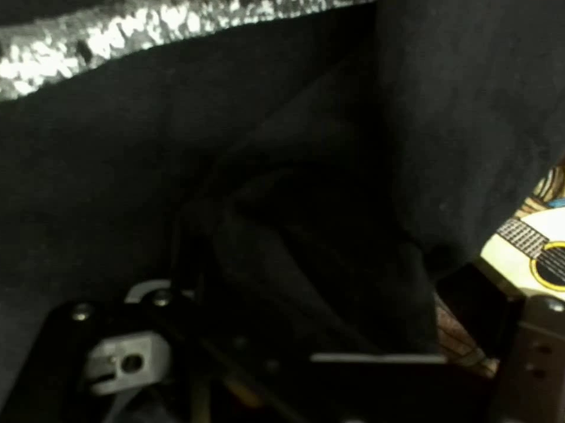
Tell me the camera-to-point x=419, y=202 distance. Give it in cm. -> 13.9cm
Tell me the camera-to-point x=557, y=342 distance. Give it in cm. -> 9.9cm
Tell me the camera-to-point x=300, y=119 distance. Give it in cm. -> 15.2cm
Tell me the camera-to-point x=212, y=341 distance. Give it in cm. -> 8.8cm
